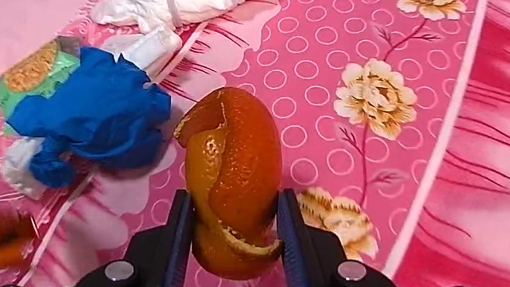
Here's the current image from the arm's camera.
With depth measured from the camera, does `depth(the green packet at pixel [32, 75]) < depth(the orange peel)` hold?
no
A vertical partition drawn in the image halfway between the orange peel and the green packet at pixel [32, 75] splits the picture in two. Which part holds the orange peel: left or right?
right
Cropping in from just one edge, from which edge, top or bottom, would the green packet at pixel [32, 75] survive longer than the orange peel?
bottom
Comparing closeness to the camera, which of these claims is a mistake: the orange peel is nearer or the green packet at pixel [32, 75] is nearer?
the green packet is nearer
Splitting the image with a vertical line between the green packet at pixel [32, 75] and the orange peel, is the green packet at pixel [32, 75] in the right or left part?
left
